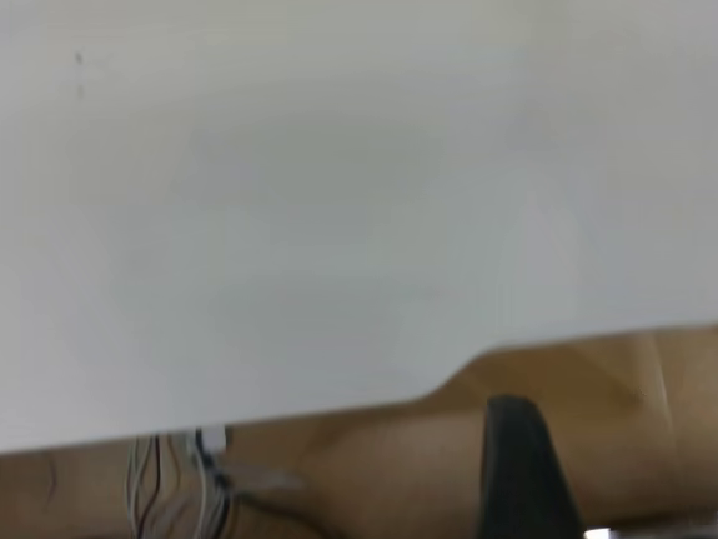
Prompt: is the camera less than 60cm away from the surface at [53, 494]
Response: no

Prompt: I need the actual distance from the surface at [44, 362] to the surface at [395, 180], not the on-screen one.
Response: around 23.9cm

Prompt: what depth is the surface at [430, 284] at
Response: around 46.7cm

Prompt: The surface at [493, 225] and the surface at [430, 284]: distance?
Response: around 5.5cm

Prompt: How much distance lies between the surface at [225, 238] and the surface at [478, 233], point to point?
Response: around 15.7cm

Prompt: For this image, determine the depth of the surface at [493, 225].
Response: around 47.3cm

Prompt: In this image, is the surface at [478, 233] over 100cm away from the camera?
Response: no

